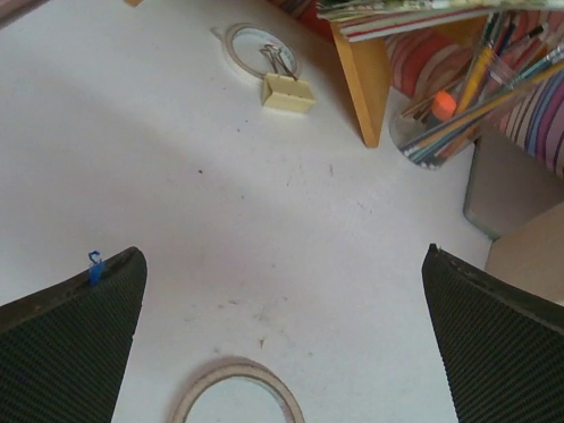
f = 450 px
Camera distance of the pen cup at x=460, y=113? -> The depth is 474 mm.
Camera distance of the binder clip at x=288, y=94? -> The depth is 449 mm.
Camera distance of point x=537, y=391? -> The depth is 83 mm.
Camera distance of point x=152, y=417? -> The depth is 267 mm.
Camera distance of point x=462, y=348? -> The depth is 117 mm.
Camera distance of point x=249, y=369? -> The depth is 300 mm.
